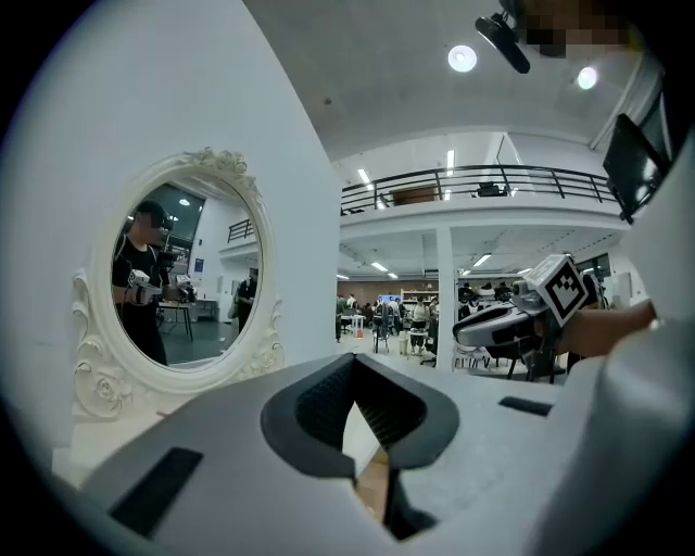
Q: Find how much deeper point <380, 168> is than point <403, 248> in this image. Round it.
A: About 79 centimeters.
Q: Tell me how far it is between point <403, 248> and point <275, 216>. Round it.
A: About 355 centimeters.
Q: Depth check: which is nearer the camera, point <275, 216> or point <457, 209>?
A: Point <275, 216>.
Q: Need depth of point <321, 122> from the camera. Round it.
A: About 328 centimeters.
